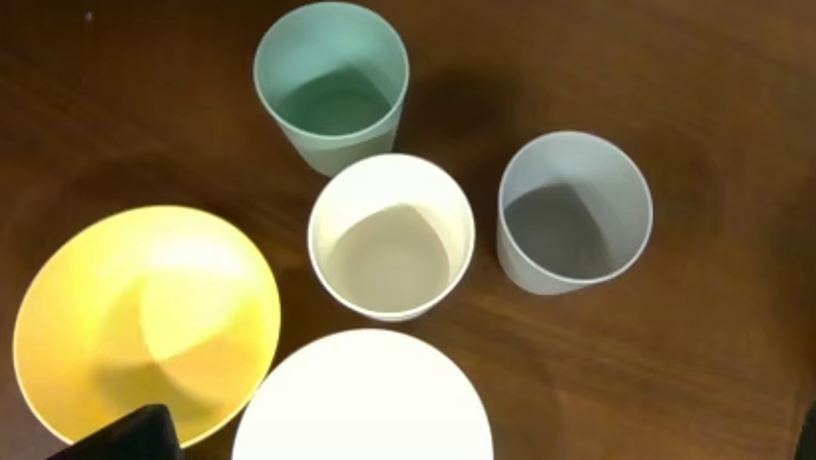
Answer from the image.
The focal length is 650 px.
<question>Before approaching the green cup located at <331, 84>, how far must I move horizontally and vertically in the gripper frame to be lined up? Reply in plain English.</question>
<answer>The alignment correction needed for the green cup located at <331, 84> in the end effector's frame is 10.0 cm to the left and 3.2 cm down.</answer>
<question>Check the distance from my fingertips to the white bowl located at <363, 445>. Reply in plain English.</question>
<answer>My estimate: 27.1 cm.</answer>
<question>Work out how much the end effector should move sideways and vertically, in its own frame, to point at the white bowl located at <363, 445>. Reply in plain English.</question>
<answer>Go 7.0 cm to the left and 19.0 cm down.</answer>
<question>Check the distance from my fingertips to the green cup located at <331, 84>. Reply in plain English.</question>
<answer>My estimate: 32.8 cm.</answer>
